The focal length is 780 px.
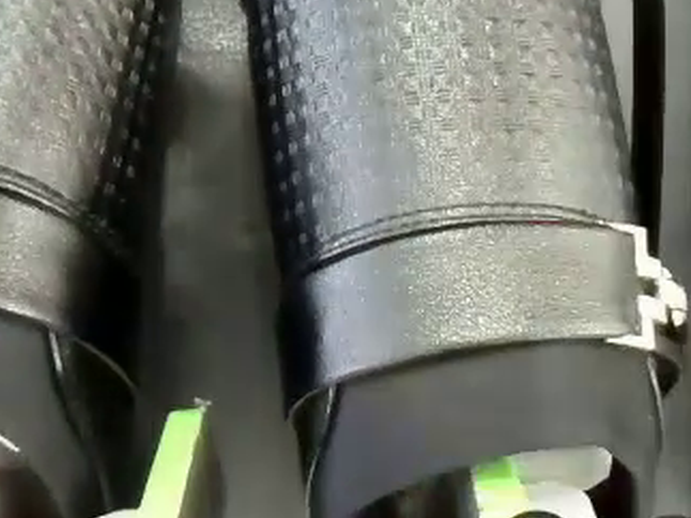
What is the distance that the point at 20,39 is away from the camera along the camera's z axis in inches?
5.28

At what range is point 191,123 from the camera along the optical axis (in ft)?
0.664

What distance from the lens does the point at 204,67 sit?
0.198 meters

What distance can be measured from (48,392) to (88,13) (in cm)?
7.4

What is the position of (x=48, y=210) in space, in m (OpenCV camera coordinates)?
(-0.053, -0.008, 0.131)

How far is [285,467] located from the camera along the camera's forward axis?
0.231 m

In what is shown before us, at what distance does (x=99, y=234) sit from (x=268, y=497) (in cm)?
12.4

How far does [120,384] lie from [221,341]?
0.075 meters

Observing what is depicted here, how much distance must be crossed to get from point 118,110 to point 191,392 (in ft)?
0.336

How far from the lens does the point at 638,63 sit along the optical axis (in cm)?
20.7

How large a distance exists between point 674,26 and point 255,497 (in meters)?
0.188

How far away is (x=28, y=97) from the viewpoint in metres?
0.133

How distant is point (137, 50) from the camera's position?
154 mm

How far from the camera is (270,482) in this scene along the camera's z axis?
0.232m

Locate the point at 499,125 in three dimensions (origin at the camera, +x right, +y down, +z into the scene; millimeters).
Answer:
(22, -19, 108)

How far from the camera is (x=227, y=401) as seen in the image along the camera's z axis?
225 millimetres

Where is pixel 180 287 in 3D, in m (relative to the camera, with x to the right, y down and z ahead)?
(-0.046, 0.008, 0.215)

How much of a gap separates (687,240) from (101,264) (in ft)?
0.549
